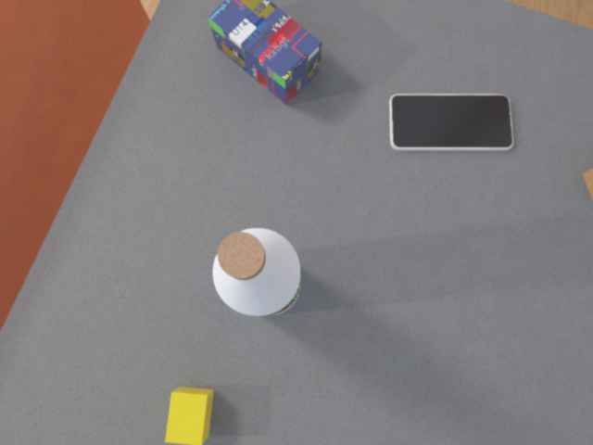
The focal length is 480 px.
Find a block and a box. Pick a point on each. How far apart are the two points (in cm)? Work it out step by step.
Block: at (189, 415), depth ≈ 53.6 cm
Box: at (267, 45), depth ≈ 58.7 cm
Gap in the image plane ≈ 43.7 cm
Depth gap = 58.7 - 53.6 = 5.1 cm
Total distance = sqrt(gap in the image plane^2 + depth gap^2) = sqrt(43.7^2 + 5.1^2) = 44.0 cm
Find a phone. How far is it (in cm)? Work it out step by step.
Position in the image: (450, 122)
Edge pixels: (390, 122), (510, 122)
Size in pixels = 510 - 390 = 120 px
Physical size ≈ 15.8 cm
Distance from the camera = focal length * physical size / size in pixels = 480 * 15.8 / 120 = 63.2 cm
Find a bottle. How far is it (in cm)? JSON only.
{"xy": [248, 263], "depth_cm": 30.6}
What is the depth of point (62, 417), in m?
0.57
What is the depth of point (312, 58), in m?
0.60
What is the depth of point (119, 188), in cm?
62.8
